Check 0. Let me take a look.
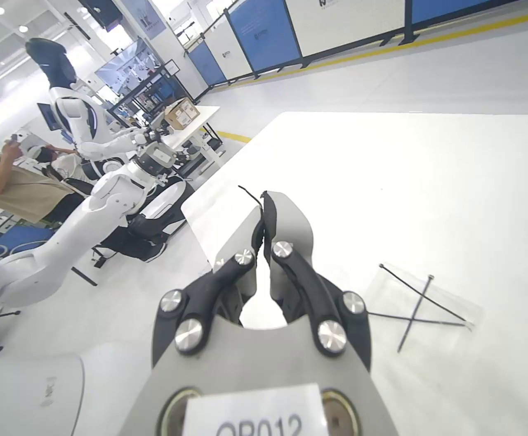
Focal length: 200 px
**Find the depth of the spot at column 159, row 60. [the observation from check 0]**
449 cm or so.

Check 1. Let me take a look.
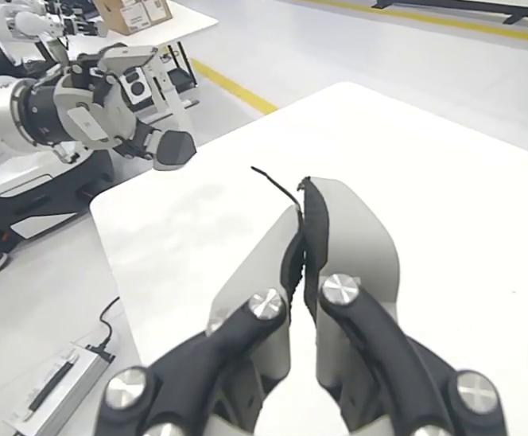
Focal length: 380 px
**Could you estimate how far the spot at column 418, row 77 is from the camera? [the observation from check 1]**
The spot at column 418, row 77 sits about 193 cm away.

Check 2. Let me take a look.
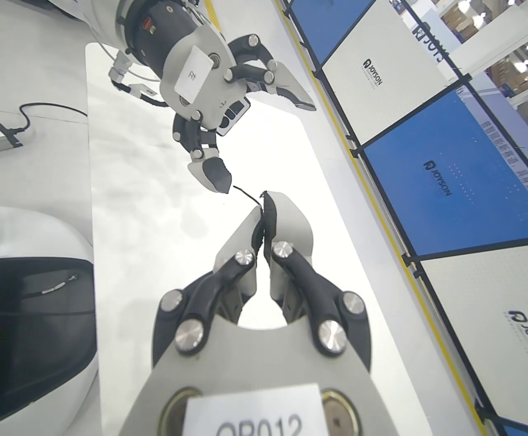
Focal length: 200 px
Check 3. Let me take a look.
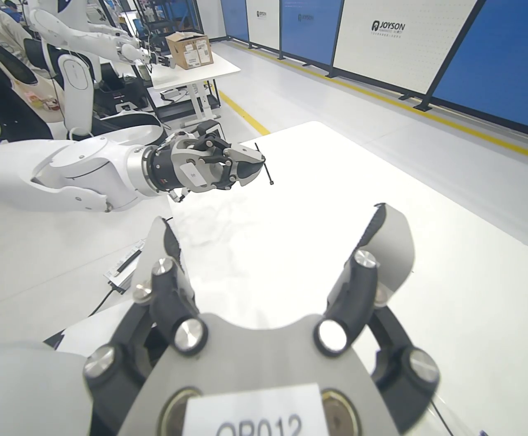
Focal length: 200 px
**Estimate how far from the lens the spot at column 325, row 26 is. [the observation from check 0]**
I'd estimate 221 cm.

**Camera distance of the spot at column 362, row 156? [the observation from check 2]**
240 cm, roughly.

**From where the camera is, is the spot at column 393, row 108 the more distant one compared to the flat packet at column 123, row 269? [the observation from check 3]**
yep

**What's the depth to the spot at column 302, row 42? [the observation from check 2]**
Roughly 289 cm from the viewpoint.

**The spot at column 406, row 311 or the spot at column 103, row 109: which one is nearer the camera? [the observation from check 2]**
The spot at column 103, row 109, it seems.

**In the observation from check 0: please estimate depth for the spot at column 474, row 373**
Estimated at 19 cm.

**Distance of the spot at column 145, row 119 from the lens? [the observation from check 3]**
The camera is 159 cm from the spot at column 145, row 119.

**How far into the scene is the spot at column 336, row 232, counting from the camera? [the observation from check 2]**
Close to 54 cm.

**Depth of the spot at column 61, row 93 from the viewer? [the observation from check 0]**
I'd say 114 cm.

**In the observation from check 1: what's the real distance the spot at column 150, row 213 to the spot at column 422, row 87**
Around 178 cm.

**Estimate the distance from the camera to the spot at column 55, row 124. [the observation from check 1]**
I'd say 38 cm.

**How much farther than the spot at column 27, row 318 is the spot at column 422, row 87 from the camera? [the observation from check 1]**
I'd say 37 cm.

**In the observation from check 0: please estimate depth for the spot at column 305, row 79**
The depth is 246 cm.

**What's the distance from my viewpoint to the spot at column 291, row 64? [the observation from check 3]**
314 cm or so.

